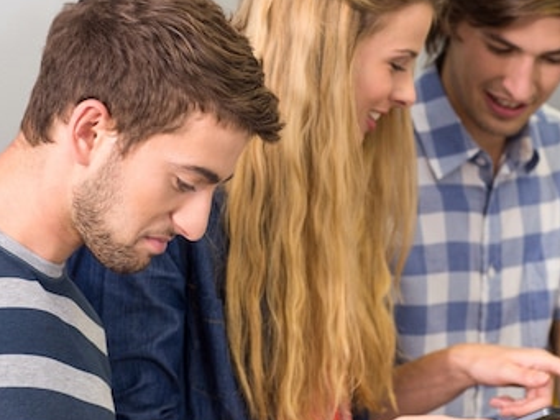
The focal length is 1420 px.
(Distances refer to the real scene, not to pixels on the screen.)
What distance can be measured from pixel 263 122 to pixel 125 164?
14 cm

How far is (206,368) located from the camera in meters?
1.65

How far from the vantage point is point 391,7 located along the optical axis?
5.50 ft

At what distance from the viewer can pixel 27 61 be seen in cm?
164

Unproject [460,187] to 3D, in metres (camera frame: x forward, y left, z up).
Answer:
(2.09, -0.27, 0.03)

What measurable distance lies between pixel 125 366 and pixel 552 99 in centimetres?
143

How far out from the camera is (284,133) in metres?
1.63

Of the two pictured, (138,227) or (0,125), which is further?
(0,125)

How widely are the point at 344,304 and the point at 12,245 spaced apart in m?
0.52

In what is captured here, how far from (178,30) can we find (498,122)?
2.82ft

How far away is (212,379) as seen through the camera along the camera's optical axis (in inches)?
65.0

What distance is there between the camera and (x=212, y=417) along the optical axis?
1661mm

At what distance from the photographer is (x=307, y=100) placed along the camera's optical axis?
5.36 ft

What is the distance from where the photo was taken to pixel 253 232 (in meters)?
1.63

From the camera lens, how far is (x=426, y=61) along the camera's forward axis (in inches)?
89.5

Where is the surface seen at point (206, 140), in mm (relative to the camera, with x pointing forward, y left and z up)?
(1316, 69, 65)

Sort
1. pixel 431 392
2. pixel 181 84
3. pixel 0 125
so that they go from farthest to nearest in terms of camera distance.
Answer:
1. pixel 431 392
2. pixel 0 125
3. pixel 181 84

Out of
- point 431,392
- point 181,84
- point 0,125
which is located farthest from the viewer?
point 431,392

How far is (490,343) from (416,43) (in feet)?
1.79

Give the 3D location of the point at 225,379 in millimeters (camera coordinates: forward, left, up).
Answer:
(1632, 62, -196)

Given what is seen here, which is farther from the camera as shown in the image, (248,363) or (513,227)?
(513,227)

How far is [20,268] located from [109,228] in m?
0.09
